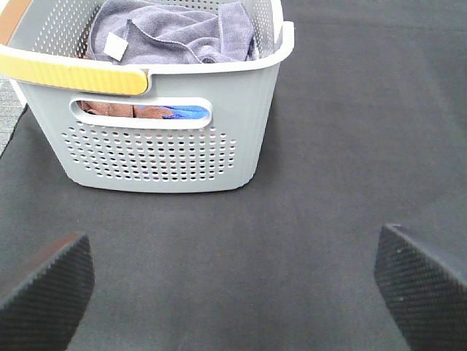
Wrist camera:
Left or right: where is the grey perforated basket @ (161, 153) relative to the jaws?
Left.
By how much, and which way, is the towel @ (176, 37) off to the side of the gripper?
7.0 centimetres left.
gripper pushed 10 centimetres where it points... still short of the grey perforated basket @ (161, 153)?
Yes.
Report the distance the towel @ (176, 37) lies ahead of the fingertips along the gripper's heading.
41.8 centimetres.
